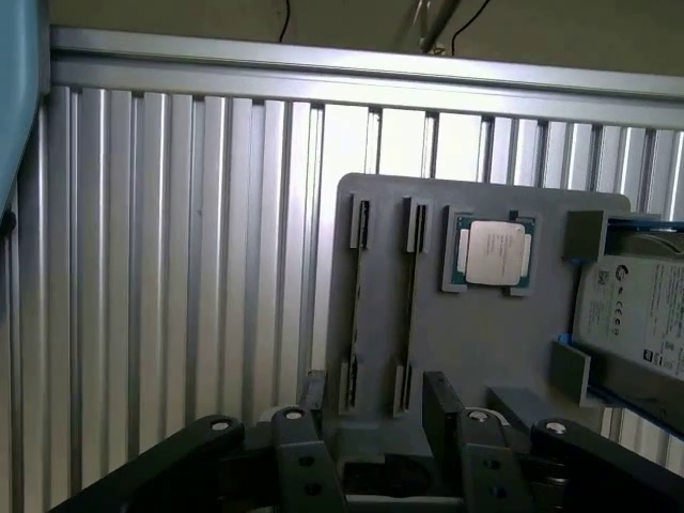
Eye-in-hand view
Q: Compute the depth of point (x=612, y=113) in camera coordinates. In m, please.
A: Its depth is about 0.297 meters.
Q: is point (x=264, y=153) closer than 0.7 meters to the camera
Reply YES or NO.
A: YES
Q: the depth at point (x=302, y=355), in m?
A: That's 0.301 meters.
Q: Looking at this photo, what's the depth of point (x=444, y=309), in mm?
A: 293 millimeters.
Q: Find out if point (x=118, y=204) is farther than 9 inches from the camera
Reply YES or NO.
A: YES
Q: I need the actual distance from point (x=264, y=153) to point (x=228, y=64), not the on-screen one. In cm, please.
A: approx 6.4 centimeters
